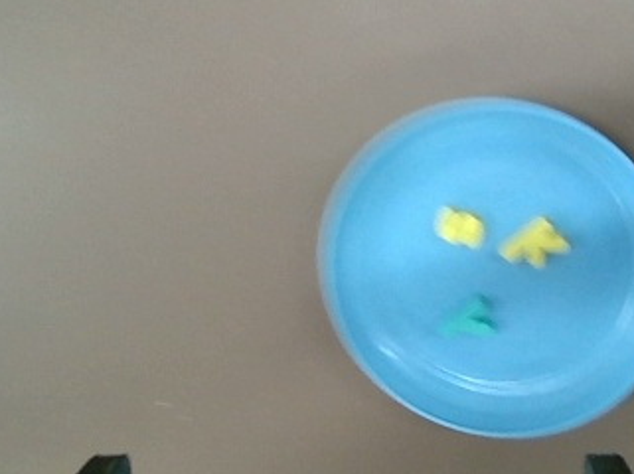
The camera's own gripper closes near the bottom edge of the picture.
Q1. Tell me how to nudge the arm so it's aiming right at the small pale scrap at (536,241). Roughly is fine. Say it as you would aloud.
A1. right eight centimetres and up one centimetre

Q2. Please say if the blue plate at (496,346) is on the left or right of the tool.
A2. right

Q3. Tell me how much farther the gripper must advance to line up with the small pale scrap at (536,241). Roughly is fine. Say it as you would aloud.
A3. twenty-seven centimetres

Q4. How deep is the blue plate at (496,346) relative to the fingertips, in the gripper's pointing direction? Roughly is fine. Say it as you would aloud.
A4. twenty-eight centimetres

